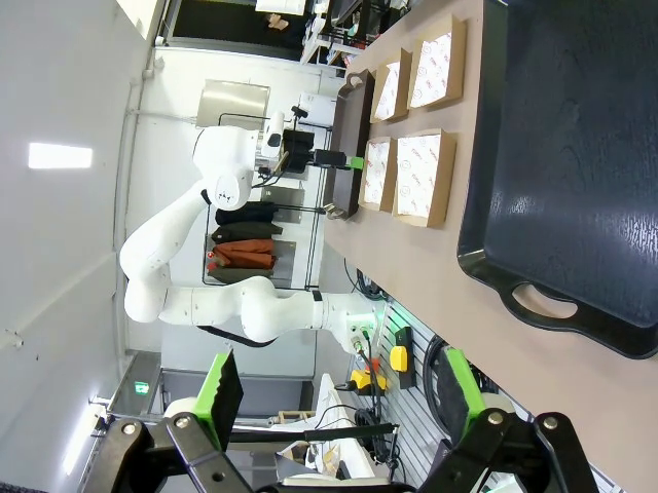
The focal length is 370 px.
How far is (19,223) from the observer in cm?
172.5

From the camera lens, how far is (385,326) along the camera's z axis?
3.323 ft

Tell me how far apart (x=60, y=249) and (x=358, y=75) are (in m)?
2.627

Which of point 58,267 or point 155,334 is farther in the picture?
point 155,334

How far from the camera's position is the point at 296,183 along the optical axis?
440.4 centimetres

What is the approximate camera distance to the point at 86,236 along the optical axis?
2.884 metres

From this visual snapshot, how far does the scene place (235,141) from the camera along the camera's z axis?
0.699 metres

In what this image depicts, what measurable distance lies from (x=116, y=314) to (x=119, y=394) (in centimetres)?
93.8

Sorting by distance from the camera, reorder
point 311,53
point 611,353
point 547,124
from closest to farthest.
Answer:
point 611,353 < point 547,124 < point 311,53

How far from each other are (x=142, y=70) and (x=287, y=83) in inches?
69.73

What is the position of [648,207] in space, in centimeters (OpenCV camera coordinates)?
(24.7, -3.6, 21.2)

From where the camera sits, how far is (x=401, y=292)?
64.9cm

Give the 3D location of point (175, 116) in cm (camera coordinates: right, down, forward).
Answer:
(-181.2, -161.3, 392.1)

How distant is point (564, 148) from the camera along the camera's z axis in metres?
0.301

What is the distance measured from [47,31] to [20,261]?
148.0cm

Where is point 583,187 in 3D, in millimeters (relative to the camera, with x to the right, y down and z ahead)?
(230, -60, 280)

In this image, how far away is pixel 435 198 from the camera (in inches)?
20.52

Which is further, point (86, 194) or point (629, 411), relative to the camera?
point (86, 194)

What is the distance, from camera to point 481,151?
412mm

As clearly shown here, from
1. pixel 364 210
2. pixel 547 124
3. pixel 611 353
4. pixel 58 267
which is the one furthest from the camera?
pixel 58 267

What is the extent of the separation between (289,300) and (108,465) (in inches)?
39.07

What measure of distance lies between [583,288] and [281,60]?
4.554 meters

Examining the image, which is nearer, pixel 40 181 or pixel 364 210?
pixel 364 210
